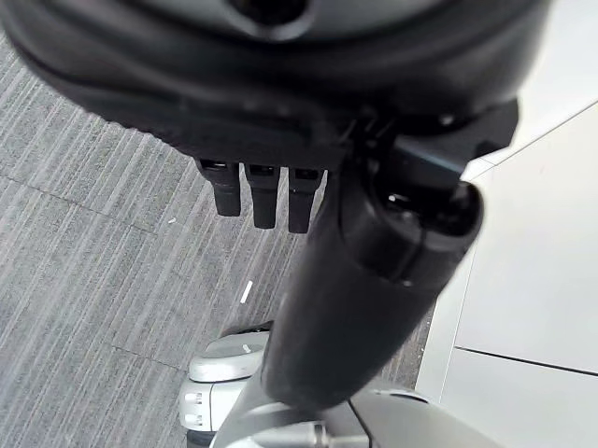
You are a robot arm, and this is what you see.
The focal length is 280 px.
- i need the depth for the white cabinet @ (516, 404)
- Around 15.4 inches
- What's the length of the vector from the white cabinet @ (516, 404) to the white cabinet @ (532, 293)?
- Around 6.4 inches
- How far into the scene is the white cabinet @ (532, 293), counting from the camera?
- Around 17.3 inches
